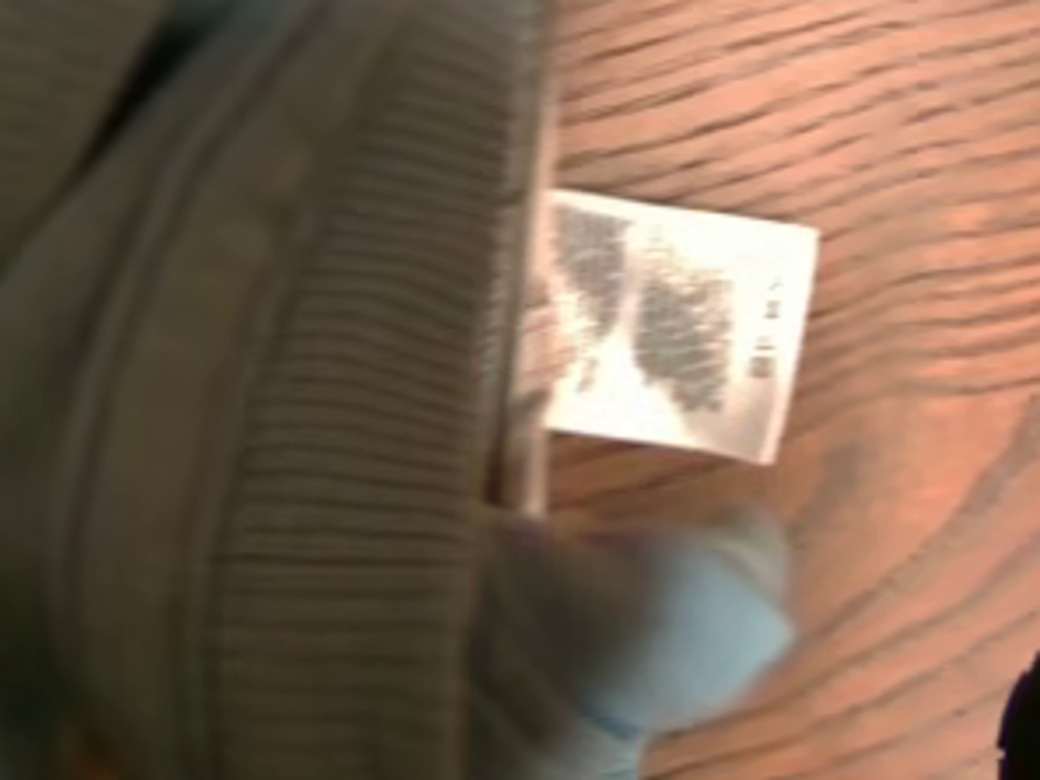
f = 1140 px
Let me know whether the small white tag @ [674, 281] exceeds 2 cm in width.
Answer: yes
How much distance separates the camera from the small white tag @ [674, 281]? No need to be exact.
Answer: Depth: 16 cm.
